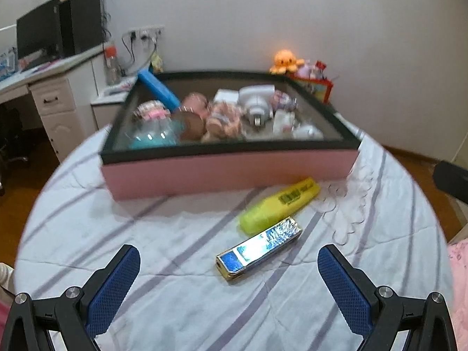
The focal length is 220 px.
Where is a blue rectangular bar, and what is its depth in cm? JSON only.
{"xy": [159, 90], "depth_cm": 30.9}
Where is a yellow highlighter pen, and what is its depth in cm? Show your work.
Location: (279, 206)
Endpoints: (272, 194), (285, 218)
Apparent size = √((285 - 272)² + (218 - 194)²) = 27 px
Actual size ≈ 2.6 cm
Depth = focal length · actual size / apparent size = 220 · 2.6 / 27 = 21.2 cm
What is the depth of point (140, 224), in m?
0.185
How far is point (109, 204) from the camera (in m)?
0.196
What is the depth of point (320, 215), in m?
0.209
